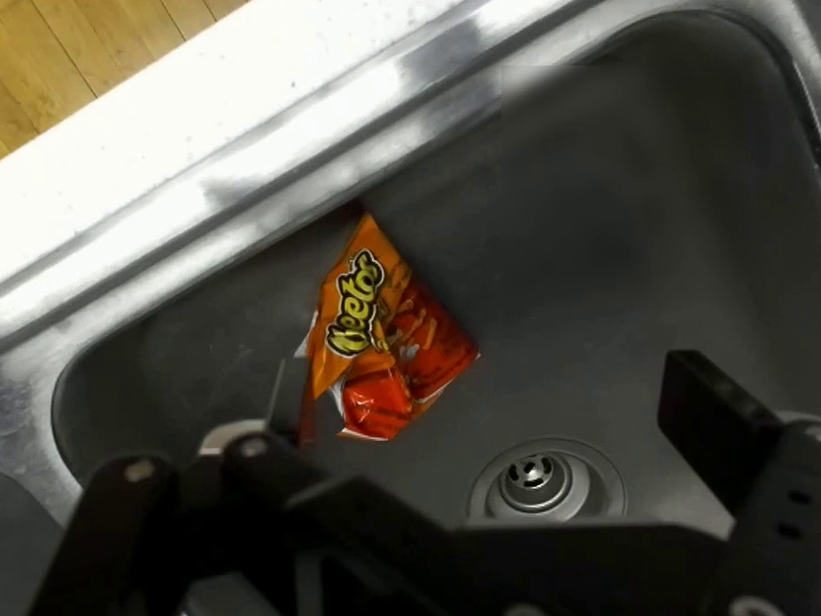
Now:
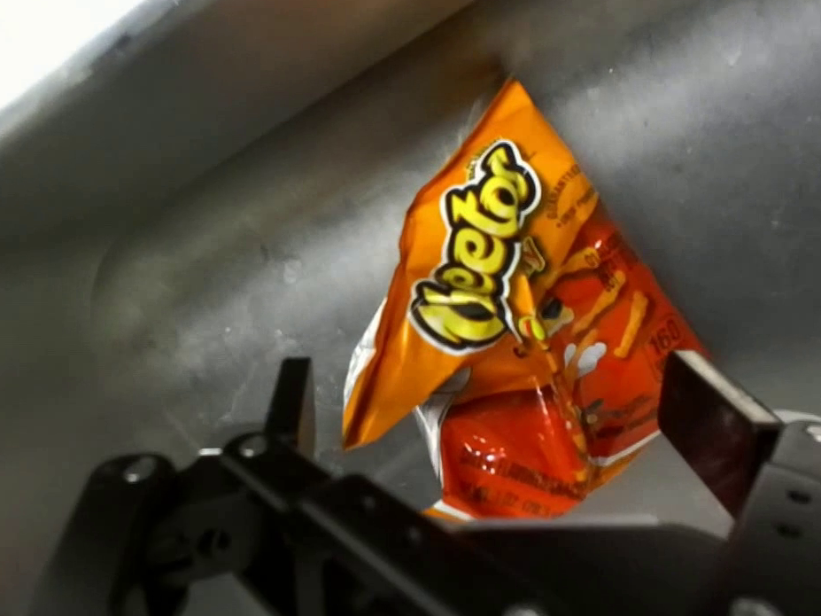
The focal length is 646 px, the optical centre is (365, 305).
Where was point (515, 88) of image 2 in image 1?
[369, 217]
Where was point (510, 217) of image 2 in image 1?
[370, 291]
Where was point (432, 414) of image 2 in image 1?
[336, 386]
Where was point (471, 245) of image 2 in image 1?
[353, 305]
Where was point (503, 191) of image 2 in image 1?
[366, 278]
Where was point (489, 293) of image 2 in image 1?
[362, 329]
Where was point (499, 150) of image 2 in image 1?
[363, 255]
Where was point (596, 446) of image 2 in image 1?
[417, 393]
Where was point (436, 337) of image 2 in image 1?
[339, 351]
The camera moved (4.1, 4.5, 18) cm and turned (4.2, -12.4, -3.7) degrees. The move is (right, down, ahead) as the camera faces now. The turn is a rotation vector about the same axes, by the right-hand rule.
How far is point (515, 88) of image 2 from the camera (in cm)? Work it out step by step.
In image 1: (369, 217)
Lens distortion: small
Without the rotation = (369, 217) rotated by (-4.2, 12.4, 3.7) degrees = (515, 268)
Disparity in y = 268 − 88 = 180 px
Pixels from centre = 268 − 305 = -37 px
Depth = (focal length × move down − pixels from centre × move ahead) ÷ disparity = (646 × 4.5 − (-37) × 18) ÷ 180 = (2907 − (-666)) ÷ 180 = 3573 ÷ 180 = 19.9 cm
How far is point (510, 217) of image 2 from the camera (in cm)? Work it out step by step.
In image 1: (370, 291)
Lens distortion: small
Without the rotation = (370, 291) rotated by (-4.2, 12.4, 3.7) degrees = (512, 344)
Disparity in y = 344 − 217 = 127 px
Pixels from centre = 344 − 305 = 39 px
Depth = (focal length × move down − pixels from centre × move ahead) ÷ disparity = (646 × 4.5 − 39 × 18) ÷ 127 = (2907 − 702) ÷ 127 = 2205 ÷ 127 = 17.4 cm
